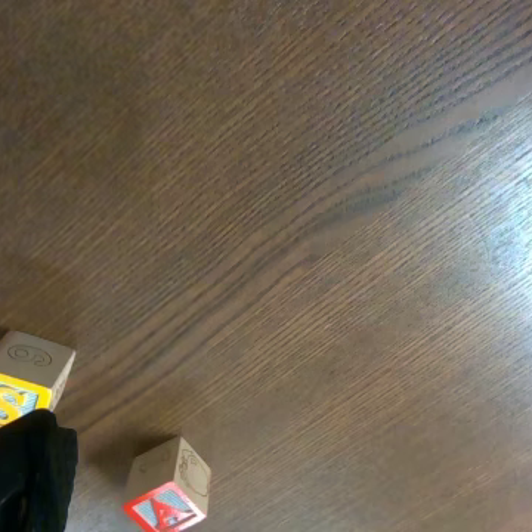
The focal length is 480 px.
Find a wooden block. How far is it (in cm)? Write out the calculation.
Location: (169, 481)
Endpoints: (128, 481), (207, 488)
Size in the image = sqrt((207 - 128)**2 + (488 - 481)**2) = 79 px
Physical size ~ 3.9 cm
Distance = focal length * physical size / size in the image = 480 * 3.9 / 79 = 23.7 cm
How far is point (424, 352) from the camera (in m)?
0.243
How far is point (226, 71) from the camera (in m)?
0.184
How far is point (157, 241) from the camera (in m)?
0.207
